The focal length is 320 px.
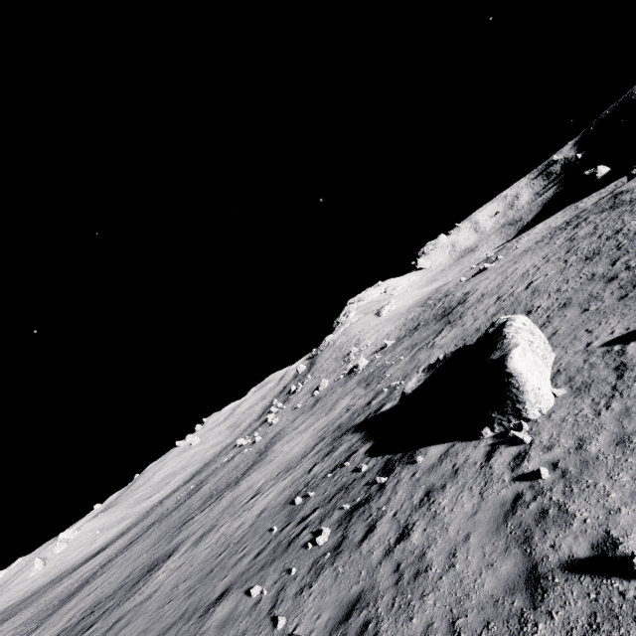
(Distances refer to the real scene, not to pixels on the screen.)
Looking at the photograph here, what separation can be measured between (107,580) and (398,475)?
2874cm

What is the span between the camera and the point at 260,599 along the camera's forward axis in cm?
948

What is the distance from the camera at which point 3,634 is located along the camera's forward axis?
3095 cm

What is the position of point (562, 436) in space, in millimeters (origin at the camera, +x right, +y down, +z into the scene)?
(5832, 2827, 7570)

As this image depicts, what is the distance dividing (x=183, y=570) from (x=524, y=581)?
1754 cm

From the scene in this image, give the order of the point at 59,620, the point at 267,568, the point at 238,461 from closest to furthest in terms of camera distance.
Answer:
the point at 267,568
the point at 59,620
the point at 238,461

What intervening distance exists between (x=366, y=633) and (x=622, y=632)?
13.9 ft

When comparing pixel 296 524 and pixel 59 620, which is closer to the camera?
pixel 296 524

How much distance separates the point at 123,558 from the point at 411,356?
3305cm

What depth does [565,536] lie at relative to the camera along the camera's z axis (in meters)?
5.35

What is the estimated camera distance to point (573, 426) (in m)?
7.64

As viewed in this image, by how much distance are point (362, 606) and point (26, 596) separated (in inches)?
3106

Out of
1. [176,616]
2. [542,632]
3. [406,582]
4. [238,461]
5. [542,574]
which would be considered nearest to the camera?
[542,632]

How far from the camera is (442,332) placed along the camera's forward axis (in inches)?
1240

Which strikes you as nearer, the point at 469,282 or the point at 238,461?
the point at 238,461

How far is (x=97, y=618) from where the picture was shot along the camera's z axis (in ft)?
59.2

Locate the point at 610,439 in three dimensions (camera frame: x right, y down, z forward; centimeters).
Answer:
(606, 252, 659)

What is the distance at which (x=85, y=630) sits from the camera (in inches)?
685

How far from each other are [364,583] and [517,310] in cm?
2012

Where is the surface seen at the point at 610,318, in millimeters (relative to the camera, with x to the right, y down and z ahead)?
(10878, 18, 11820)

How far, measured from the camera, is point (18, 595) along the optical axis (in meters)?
56.1

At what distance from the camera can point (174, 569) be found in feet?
57.1

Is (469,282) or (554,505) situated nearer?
(554,505)
